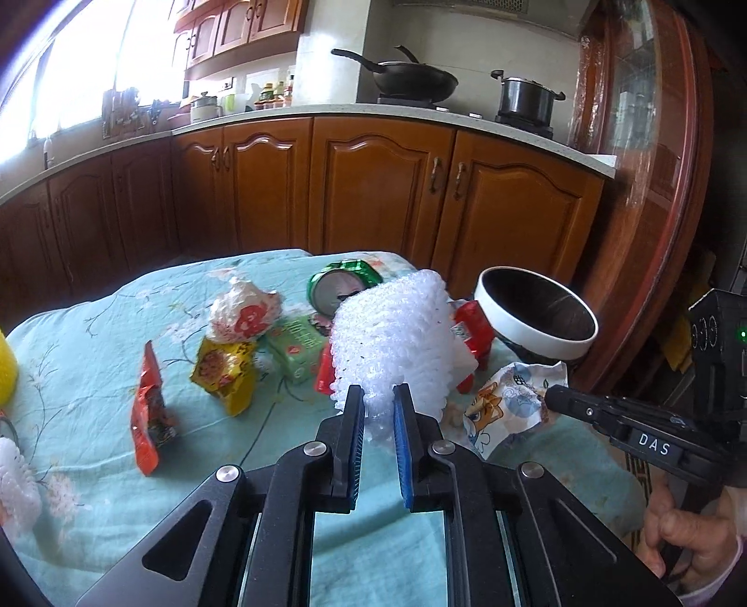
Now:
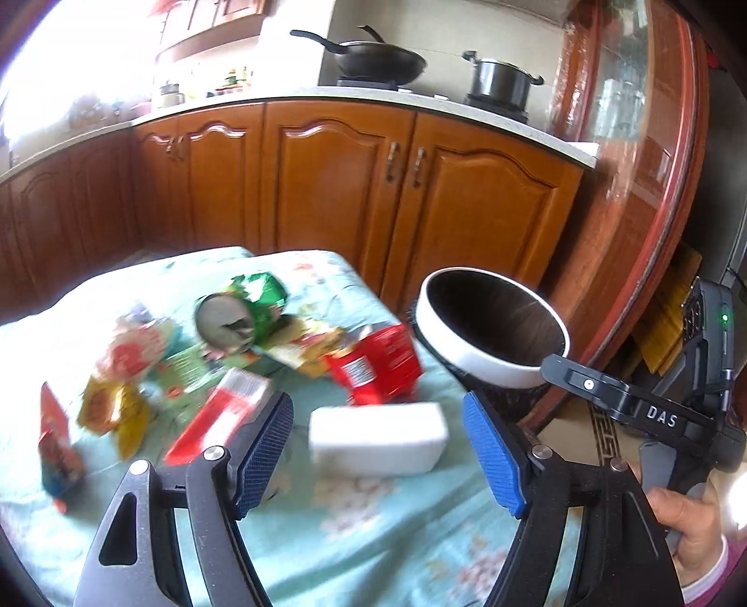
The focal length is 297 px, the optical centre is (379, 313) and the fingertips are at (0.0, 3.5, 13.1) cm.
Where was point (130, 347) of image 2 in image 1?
[258, 308]
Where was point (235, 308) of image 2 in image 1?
[351, 282]
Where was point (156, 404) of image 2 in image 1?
[263, 366]
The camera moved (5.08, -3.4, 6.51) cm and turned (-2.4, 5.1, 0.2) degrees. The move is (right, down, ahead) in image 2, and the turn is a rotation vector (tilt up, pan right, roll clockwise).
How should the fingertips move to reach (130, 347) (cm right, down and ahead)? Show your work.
Same point in image 1: (258, 308)
Lens distortion: too large to triangulate
Depth ≈ 15.0 cm
Right of the camera ≈ -17.1 cm
Down from the camera ≈ 2.3 cm
From the fingertips = (right, down, depth) - fingertips = (-17.1, 2.3, 15.0) - (0.0, 3.5, 13.1) = (-17.1, -1.2, 1.9) cm
If I closed now, would that point be between the fingertips? no
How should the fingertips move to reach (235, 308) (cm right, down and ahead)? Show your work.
Same point in image 1: (351, 282)
Lens distortion: too large to triangulate
Depth ≈ 18.5 cm
Right of the camera ≈ -9.8 cm
Down from the camera ≈ -0.3 cm
From the fingertips = (right, down, depth) - fingertips = (-9.8, -0.3, 18.5) - (0.0, 3.5, 13.1) = (-9.8, -3.8, 5.4) cm
If I closed now, would that point be between the fingertips? no
